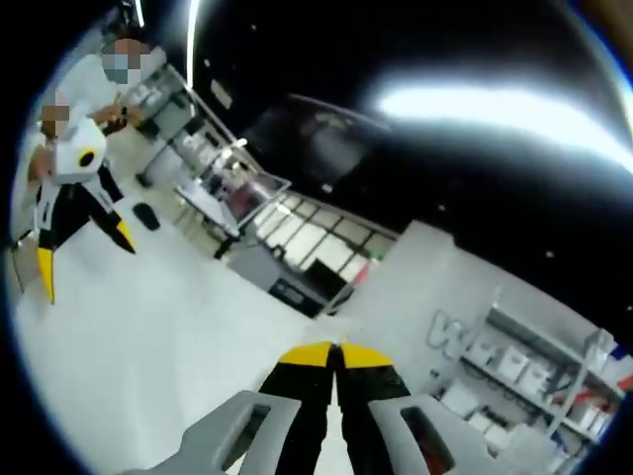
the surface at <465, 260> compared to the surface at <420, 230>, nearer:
surface at <465, 260>
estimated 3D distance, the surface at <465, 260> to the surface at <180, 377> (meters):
3.13
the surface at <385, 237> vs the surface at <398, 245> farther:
surface at <385, 237>
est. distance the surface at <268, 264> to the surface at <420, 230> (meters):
2.27
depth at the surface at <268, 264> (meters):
2.34
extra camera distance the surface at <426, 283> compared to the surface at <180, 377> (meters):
2.44
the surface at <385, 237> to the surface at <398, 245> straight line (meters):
1.15
